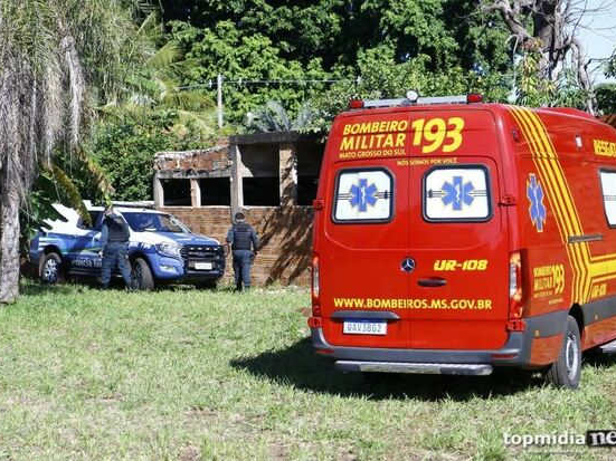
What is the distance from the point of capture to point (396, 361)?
30.9ft

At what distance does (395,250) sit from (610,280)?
9.12ft

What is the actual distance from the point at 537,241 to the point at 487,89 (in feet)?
41.7

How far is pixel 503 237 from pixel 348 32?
2985cm

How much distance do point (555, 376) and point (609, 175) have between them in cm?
269

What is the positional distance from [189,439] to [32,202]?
39.3 ft

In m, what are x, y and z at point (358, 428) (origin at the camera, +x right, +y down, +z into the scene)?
(0.40, 1.58, 8.39)

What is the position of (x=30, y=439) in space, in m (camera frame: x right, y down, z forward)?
(-2.16, 1.63, 8.23)

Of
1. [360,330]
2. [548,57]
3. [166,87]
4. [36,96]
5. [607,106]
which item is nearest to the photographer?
[360,330]

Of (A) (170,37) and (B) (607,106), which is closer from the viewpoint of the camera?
(B) (607,106)

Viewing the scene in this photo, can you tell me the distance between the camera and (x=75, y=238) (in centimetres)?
2315

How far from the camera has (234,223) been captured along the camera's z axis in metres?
21.6

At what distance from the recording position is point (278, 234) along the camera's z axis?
2286 cm

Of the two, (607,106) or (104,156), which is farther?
(104,156)

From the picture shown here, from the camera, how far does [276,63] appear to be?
37.5 metres

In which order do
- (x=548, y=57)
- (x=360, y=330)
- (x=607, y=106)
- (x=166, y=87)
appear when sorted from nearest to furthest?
1. (x=360, y=330)
2. (x=607, y=106)
3. (x=548, y=57)
4. (x=166, y=87)

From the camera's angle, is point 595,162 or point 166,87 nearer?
point 595,162

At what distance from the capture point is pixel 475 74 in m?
22.0

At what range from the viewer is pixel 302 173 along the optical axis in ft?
76.2

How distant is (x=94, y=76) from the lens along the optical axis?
17.4 metres

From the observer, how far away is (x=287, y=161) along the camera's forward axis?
22649mm

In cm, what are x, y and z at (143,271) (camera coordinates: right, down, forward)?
(-340, 86, 2180)

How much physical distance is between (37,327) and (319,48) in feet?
84.7
